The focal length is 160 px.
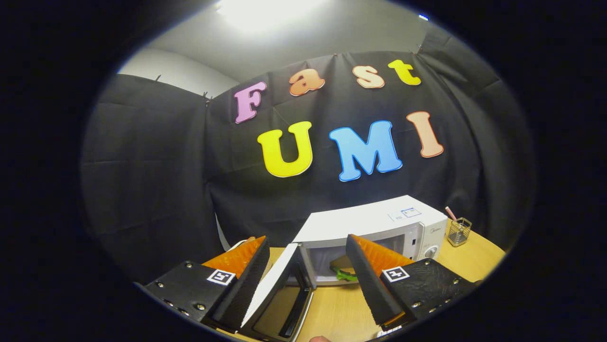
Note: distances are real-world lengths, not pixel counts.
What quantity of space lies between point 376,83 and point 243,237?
4.645 ft

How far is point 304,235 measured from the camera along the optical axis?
1.260ft

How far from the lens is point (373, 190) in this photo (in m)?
0.739

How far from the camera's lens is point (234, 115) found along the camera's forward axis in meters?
0.957

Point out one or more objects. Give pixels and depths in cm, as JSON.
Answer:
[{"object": "microwave", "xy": [379, 228], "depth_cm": 32.1}, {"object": "sticker", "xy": [407, 212], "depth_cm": 35.6}]

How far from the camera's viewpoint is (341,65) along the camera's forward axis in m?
0.753

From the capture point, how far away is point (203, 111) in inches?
37.25

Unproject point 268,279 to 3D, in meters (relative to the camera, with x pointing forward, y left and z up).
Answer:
(0.212, 0.070, -0.207)

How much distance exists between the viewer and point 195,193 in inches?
31.42

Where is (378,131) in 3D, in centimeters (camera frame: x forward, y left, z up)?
(72.0, -37.1, 27.4)

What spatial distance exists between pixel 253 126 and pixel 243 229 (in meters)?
0.771

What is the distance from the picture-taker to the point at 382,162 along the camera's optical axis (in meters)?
0.722

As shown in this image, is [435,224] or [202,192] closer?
[435,224]

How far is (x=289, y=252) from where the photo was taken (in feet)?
1.014

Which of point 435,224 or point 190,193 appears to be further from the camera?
point 190,193

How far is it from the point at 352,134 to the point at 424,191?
531 millimetres

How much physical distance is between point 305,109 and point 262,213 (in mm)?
735

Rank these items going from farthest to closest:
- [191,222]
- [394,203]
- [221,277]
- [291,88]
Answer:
[291,88]
[191,222]
[394,203]
[221,277]
